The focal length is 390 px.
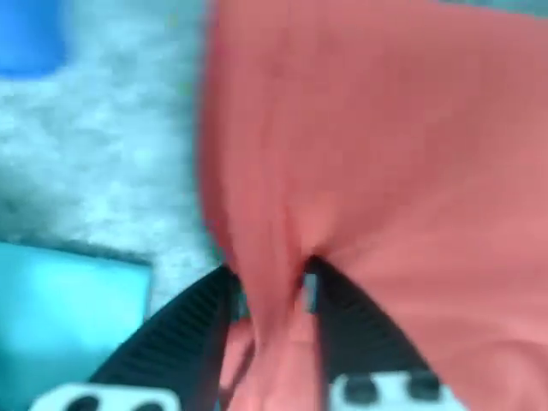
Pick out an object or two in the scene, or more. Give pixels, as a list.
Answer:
- red shirt [386,129]

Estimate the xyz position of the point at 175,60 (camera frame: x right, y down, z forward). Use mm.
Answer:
(-19, -28, 74)

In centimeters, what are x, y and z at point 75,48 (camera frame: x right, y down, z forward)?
(-3.6, -2.9, 7.1)

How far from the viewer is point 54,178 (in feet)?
0.28

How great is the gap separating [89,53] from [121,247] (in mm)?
49

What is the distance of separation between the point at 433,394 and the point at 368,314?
2.7 cm

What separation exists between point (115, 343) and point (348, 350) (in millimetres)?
66

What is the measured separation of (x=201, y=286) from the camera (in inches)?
4.32

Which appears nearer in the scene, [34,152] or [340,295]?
[34,152]

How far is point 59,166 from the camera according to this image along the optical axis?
8.3 centimetres

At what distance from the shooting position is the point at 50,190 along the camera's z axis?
87 millimetres

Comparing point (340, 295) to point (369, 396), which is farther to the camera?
point (340, 295)

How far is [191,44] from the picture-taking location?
73 mm

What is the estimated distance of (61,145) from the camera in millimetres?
81

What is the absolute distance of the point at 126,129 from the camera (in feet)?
0.26

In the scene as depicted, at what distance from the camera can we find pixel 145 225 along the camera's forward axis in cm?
9.5

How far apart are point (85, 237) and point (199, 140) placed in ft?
0.13
